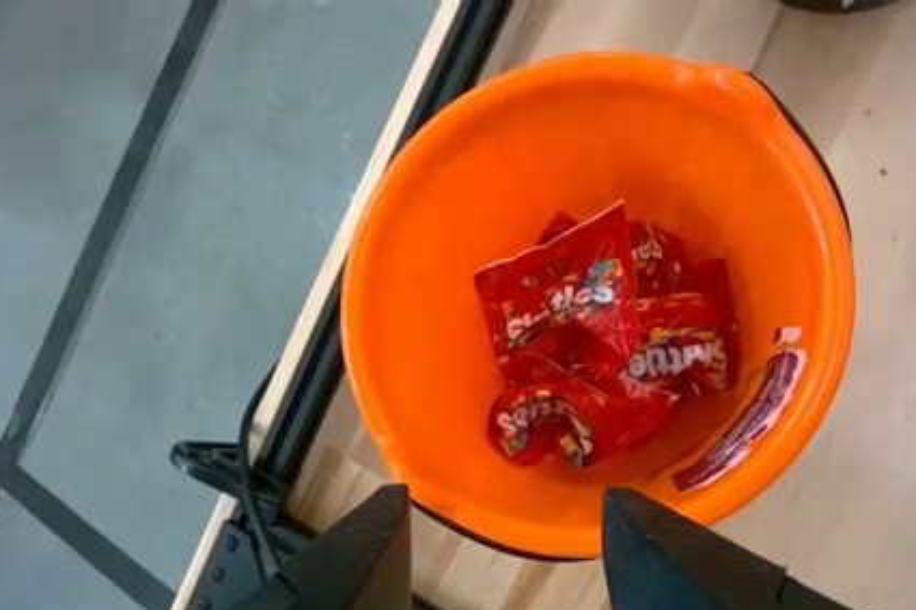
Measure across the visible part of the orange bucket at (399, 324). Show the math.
Physical size ≈ 16.7 cm
Opposite edges: (351, 377), (847, 223)
Size in pixels = √((847 − 351)² + (377 − 223)²) = 519 px
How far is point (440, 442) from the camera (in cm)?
26.5
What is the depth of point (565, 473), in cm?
29.1
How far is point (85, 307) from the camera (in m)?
1.578
